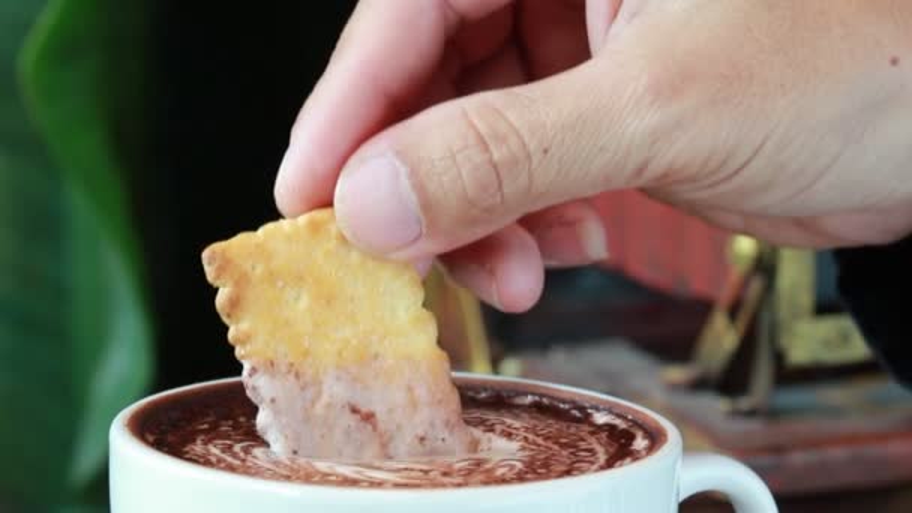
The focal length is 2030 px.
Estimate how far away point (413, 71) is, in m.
0.41
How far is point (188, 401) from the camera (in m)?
0.35
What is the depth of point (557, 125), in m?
0.32
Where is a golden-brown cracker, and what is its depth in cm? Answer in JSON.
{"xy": [317, 296], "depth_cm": 32.1}
